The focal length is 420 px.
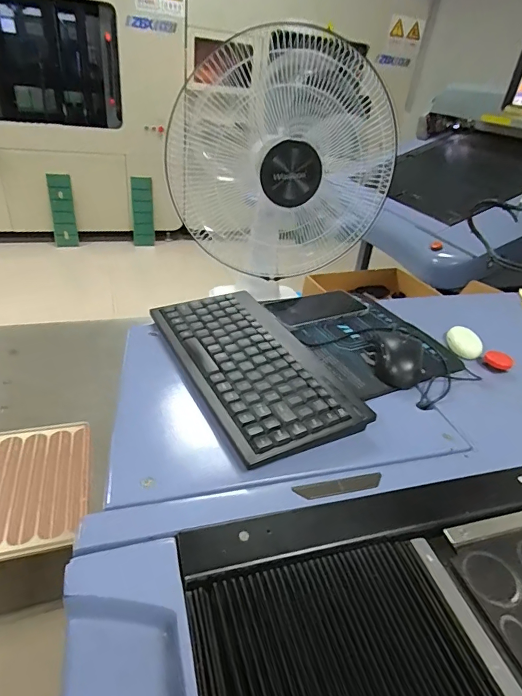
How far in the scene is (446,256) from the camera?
1.518 metres

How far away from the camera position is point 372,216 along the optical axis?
98.0cm

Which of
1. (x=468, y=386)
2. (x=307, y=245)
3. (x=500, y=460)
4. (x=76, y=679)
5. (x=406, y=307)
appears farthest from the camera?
(x=307, y=245)

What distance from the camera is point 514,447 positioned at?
45.2cm

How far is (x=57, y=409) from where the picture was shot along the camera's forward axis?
84.2 centimetres

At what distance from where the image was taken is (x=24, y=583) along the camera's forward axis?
741mm

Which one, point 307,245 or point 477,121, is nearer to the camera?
point 307,245

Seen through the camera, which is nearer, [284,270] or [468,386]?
[468,386]

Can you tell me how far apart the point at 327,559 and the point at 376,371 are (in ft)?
0.875

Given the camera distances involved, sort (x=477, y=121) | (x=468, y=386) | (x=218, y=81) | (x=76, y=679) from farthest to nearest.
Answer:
(x=477, y=121)
(x=218, y=81)
(x=468, y=386)
(x=76, y=679)

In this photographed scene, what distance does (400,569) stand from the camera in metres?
0.317

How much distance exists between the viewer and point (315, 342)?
578 mm

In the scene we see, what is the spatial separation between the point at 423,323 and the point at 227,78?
1.930 feet

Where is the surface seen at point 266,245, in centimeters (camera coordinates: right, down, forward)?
(1.3, -25.7, 106.1)

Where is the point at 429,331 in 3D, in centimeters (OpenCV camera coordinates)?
(27.2, -2.6, 68.4)

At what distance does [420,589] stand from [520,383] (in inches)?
15.40

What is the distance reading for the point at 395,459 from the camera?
1.364 ft

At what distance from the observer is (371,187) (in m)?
0.949

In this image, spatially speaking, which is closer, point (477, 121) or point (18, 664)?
point (18, 664)

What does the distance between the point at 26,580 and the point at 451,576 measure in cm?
73.5

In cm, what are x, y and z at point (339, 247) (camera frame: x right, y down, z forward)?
(18.8, -24.0, 101.4)

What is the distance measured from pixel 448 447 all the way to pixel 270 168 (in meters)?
0.646

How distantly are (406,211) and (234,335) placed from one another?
1442 mm
